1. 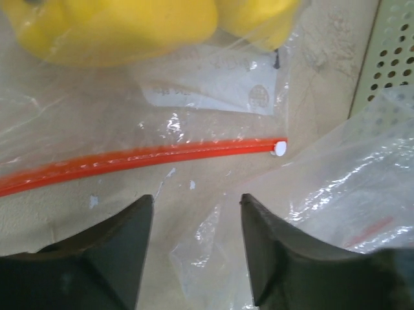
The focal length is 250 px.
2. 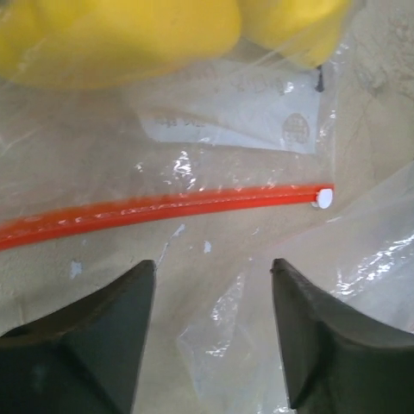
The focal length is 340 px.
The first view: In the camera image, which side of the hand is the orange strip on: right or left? left
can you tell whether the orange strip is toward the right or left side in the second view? left
